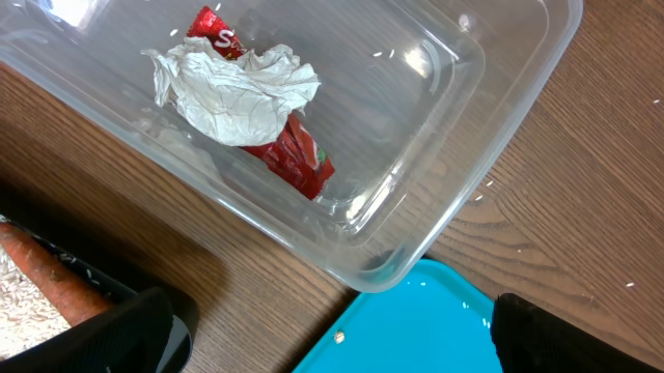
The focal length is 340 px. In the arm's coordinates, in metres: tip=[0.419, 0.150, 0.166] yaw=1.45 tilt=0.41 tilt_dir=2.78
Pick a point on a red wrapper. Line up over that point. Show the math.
Red wrapper: at (299, 156)
Where the gripper would land: (309, 218)
Offset right in the picture ~ -0.009 m
Offset up in the picture ~ 0.046 m
Picture right, in the arm's axes = (cos(yaw), sin(yaw)) = (cos(1.45), sin(1.45)) = (0.121, 0.993)
Picture up, in the arm's axes = (-sin(yaw), cos(yaw)) = (-0.993, 0.121)
Move = offset right * picture right + offset up * picture up = -0.009 * (0.121, 0.993) + 0.046 * (-0.993, 0.121) = (-0.047, -0.003) m
Target = tip + move = (0.419, 0.150) + (-0.047, -0.003) = (0.372, 0.147) m
Distance to move = sqrt((-0.047)**2 + (-0.003)**2) = 0.047 m
Lined up before moving (within 0.02 m)? 0.047 >= 0.02, so no
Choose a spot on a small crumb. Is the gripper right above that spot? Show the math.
Small crumb: at (339, 335)
Where the gripper would land: (309, 218)
Offset right in the picture ~ 0.024 m
Offset up in the picture ~ -0.094 m
Picture right, in the arm's axes = (cos(yaw), sin(yaw)) = (cos(1.45), sin(1.45)) = (0.121, 0.993)
Picture up, in the arm's axes = (-sin(yaw), cos(yaw)) = (-0.993, 0.121)
Move = offset right * picture right + offset up * picture up = 0.024 * (0.121, 0.993) + (-0.094) * (-0.993, 0.121) = (0.096, 0.012) m
Target = tip + move = (0.419, 0.150) + (0.096, 0.012) = (0.515, 0.162) m
Distance to move = sqrt(0.096**2 + 0.012**2) = 0.097 m
Lined up (within 0.02 m)? 0.097 >= 0.02, so no
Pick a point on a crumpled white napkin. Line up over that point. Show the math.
Crumpled white napkin: at (239, 93)
Where the gripper would land: (309, 218)
Offset right in the picture ~ -0.044 m
Offset up in the picture ~ 0.083 m
Picture right, in the arm's axes = (cos(yaw), sin(yaw)) = (cos(1.45), sin(1.45)) = (0.121, 0.993)
Picture up, in the arm's axes = (-sin(yaw), cos(yaw)) = (-0.993, 0.121)
Move = offset right * picture right + offset up * picture up = -0.044 * (0.121, 0.993) + 0.083 * (-0.993, 0.121) = (-0.088, -0.034) m
Target = tip + move = (0.419, 0.150) + (-0.088, -0.034) = (0.331, 0.116) m
Distance to move = sqrt((-0.088)**2 + (-0.034)**2) = 0.094 m
Lined up before moving (within 0.02 m)? 0.094 >= 0.02, so no
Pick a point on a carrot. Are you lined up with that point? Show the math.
Carrot: at (43, 285)
Where the gripper would land: (309, 218)
Offset right in the picture ~ -0.182 m
Offset up in the picture ~ -0.042 m
Picture right, in the arm's axes = (cos(yaw), sin(yaw)) = (cos(1.45), sin(1.45)) = (0.121, 0.993)
Picture up, in the arm's axes = (-sin(yaw), cos(yaw)) = (-0.993, 0.121)
Move = offset right * picture right + offset up * picture up = -0.182 * (0.121, 0.993) + (-0.042) * (-0.993, 0.121) = (0.020, -0.186) m
Target = tip + move = (0.419, 0.150) + (0.020, -0.186) = (0.439, -0.036) m
Distance to move = sqrt(0.020**2 + (-0.186)**2) = 0.187 m
Lined up (within 0.02 m)? 0.187 >= 0.02, so no
